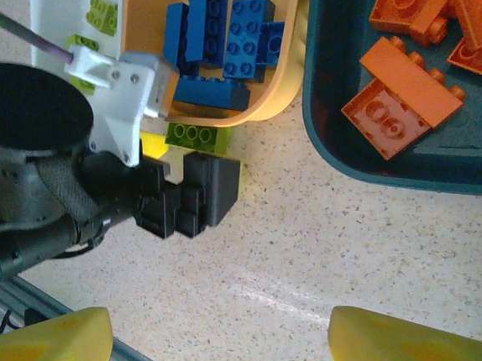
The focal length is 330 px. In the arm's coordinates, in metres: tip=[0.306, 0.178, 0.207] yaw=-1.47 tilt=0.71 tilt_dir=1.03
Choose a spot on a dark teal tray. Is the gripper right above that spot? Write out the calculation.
Dark teal tray: pixel (443, 163)
Going straight down, the gripper lands at: (362, 231)
Offset right in the image ≈ 0.051 m
Offset up in the image ≈ 0.050 m
Image right, in the arm's axes = (cos(yaw), sin(yaw)) = (cos(-1.47), sin(-1.47)) = (0.101, -0.995)
Image up, in the arm's axes = (-sin(yaw), cos(yaw)) = (0.995, 0.101)
Move = offset right × image right + offset up × image up = 0.051 × (0.101, -0.995) + 0.050 × (0.995, 0.101) = (0.055, -0.046) m
Target = tip + move = (0.306, 0.178) + (0.055, -0.046) = (0.361, 0.132) m
Length of the move = √(0.055² + (-0.046)²) = 0.072 m
Lined up (within 0.02 m)? 0.072 ≥ 0.02, so no
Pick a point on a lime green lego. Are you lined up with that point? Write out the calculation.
Lime green lego: pixel (212, 140)
Going straight down, the gripper lands at: (362, 231)
Offset right in the image ≈ -0.126 m
Offset up in the image ≈ 0.078 m
Image right, in the arm's axes = (cos(yaw), sin(yaw)) = (cos(-1.47), sin(-1.47)) = (0.101, -0.995)
Image up, in the arm's axes = (-sin(yaw), cos(yaw)) = (0.995, 0.101)
Move = offset right × image right + offset up × image up = -0.126 × (0.101, -0.995) + 0.078 × (0.995, 0.101) = (0.065, 0.133) m
Target = tip + move = (0.306, 0.178) + (0.065, 0.133) = (0.371, 0.311) m
Length of the move = √(0.065² + 0.133²) = 0.148 m
Lined up (within 0.02 m)? 0.148 ≥ 0.02, so no
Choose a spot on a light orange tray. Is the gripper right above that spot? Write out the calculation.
Light orange tray: pixel (144, 12)
Going straight down, the gripper lands at: (362, 231)
Offset right in the image ≈ -0.174 m
Offset up in the image ≈ 0.196 m
Image right, in the arm's axes = (cos(yaw), sin(yaw)) = (cos(-1.47), sin(-1.47)) = (0.101, -0.995)
Image up, in the arm's axes = (-sin(yaw), cos(yaw)) = (0.995, 0.101)
Move = offset right × image right + offset up × image up = -0.174 × (0.101, -0.995) + 0.196 × (0.995, 0.101) = (0.177, 0.193) m
Target = tip + move = (0.306, 0.178) + (0.177, 0.193) = (0.483, 0.371) m
Length of the move = √(0.177² + 0.193²) = 0.262 m
Lined up (within 0.02 m)? 0.262 ≥ 0.02, so no
